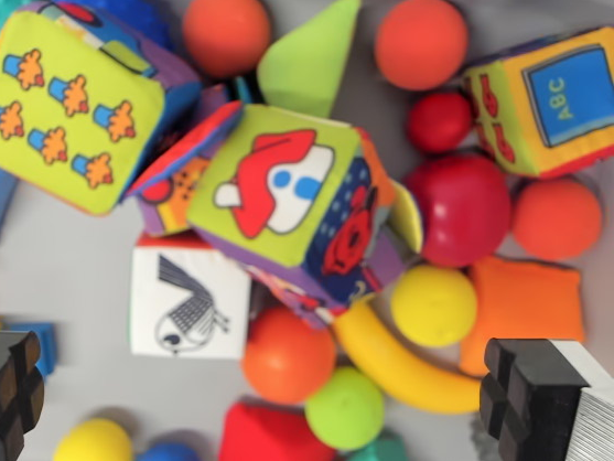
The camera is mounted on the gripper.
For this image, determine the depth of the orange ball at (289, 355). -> 388mm
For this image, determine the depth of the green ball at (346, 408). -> 412mm
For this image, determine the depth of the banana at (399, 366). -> 425mm
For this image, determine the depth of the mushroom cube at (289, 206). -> 268mm
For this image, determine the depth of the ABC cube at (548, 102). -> 347mm
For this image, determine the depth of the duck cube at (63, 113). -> 262mm
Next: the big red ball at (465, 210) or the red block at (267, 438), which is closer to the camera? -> the big red ball
